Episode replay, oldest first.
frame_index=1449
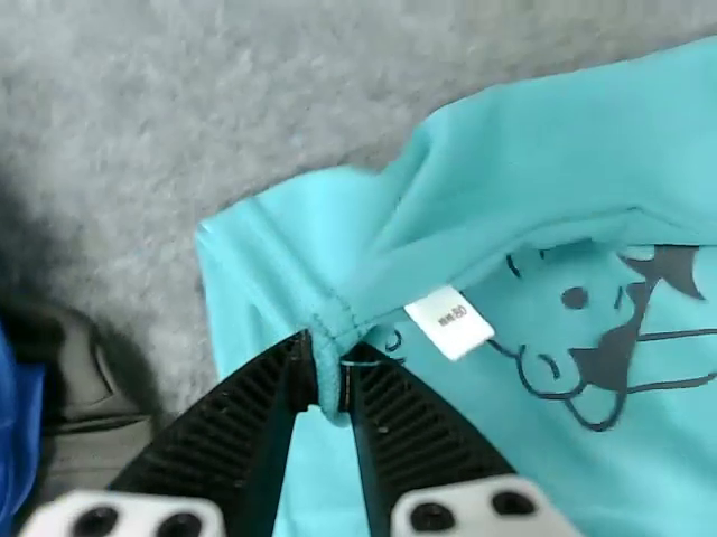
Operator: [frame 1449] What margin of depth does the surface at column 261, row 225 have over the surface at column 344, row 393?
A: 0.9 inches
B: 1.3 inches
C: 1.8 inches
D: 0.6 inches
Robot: C
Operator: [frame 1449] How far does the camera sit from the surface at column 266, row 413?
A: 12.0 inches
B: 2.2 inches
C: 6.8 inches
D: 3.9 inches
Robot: D
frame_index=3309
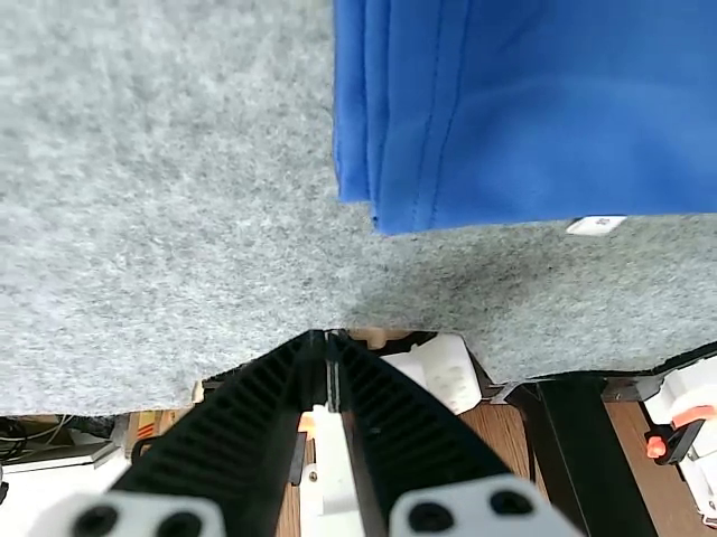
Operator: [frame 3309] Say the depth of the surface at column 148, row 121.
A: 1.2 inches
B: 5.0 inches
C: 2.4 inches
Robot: B
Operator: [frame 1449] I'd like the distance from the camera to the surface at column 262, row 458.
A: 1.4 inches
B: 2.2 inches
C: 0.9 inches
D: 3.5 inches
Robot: D
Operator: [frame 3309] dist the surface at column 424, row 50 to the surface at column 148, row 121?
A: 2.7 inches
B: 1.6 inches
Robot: A
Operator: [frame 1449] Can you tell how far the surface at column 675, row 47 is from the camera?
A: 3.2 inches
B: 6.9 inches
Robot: B
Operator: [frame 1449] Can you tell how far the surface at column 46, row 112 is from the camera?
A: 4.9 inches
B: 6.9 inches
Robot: B
